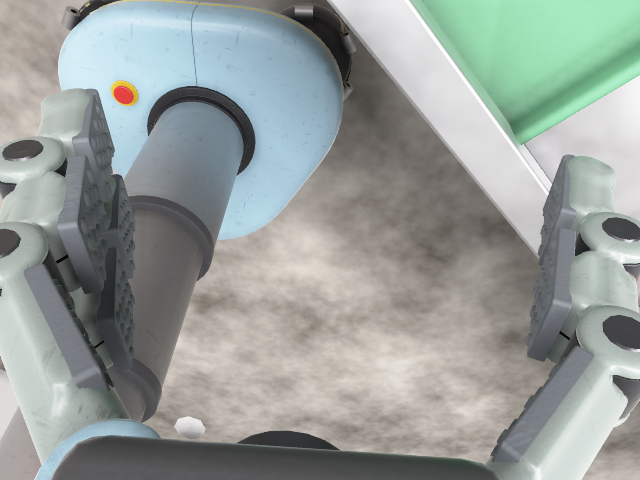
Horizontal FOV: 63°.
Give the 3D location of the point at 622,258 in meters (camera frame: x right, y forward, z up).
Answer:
(0.062, 0.108, -0.004)

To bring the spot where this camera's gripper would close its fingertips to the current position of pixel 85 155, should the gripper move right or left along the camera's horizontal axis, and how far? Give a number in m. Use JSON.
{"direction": "left", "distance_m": 0.052}

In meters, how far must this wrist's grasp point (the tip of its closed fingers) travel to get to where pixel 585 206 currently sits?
0.063

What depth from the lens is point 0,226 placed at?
90 mm

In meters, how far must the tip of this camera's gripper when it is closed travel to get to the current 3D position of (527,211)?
0.157

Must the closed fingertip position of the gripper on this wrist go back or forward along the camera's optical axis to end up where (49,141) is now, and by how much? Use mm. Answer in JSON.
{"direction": "back", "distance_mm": 33}

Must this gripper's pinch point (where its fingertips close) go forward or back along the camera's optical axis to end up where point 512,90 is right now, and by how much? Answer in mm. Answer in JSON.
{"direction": "forward", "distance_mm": 111}

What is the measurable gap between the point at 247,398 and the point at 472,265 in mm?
1048

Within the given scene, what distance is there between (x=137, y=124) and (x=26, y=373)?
0.956m

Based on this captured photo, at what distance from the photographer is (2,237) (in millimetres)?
87

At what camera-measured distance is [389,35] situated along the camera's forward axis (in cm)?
21.0

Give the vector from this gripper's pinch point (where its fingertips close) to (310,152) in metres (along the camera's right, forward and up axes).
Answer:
(-0.021, 0.829, 0.144)

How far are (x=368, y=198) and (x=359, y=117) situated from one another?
0.235 m

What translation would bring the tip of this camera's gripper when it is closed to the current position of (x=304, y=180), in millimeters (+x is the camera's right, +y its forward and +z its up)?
(-34, 882, 98)

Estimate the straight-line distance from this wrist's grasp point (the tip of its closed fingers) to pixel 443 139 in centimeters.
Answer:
11.3

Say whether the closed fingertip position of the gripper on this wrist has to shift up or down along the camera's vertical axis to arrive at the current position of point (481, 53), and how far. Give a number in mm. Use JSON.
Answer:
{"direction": "up", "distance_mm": 68}

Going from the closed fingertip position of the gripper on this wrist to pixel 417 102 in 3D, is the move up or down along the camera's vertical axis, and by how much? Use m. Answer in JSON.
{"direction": "up", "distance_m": 0.041}

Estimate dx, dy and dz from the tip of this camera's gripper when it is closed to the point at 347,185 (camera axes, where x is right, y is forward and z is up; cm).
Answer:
(6.7, 119.2, 12.0)

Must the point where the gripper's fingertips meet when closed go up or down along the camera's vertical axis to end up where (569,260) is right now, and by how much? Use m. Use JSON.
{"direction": "down", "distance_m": 0.023}

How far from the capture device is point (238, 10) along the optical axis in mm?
852
